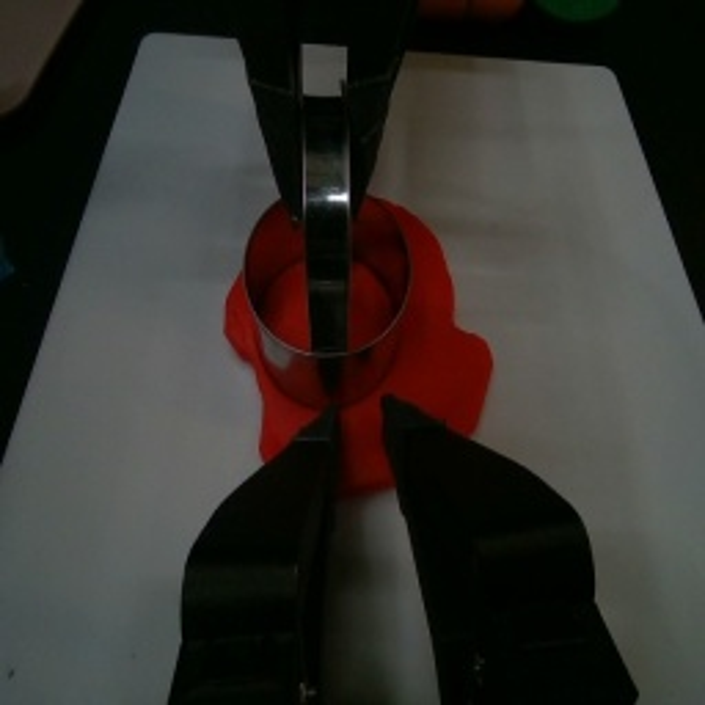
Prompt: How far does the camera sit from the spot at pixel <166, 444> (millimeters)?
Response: 145

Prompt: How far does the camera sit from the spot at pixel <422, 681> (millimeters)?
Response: 121

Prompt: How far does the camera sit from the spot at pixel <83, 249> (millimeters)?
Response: 176

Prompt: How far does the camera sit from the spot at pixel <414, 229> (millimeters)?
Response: 175

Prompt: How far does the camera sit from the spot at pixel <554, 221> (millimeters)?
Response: 190

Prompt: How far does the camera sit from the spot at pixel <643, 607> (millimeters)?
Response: 130

